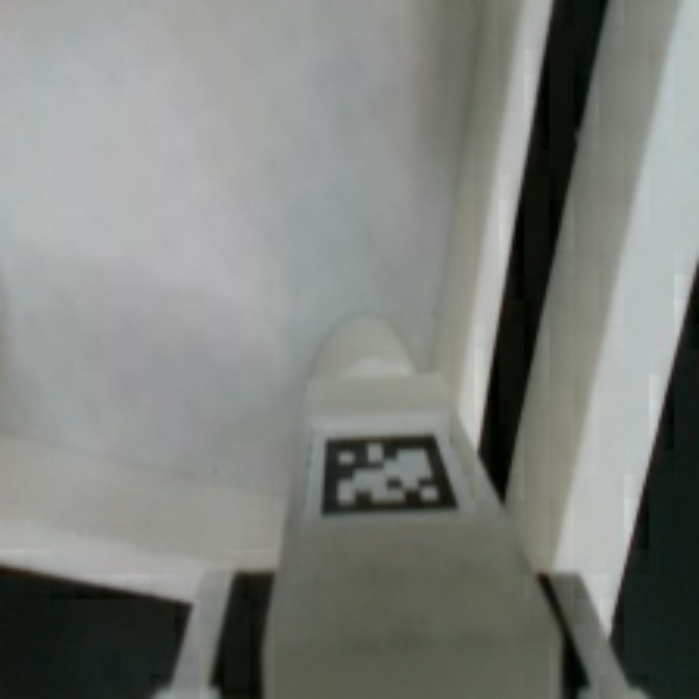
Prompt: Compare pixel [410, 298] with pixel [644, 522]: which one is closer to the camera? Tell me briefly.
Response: Pixel [410, 298] is closest.

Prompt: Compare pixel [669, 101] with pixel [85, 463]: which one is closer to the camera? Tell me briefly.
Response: Pixel [669, 101] is closest.

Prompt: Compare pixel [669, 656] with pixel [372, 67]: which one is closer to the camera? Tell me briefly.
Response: Pixel [372, 67] is closest.

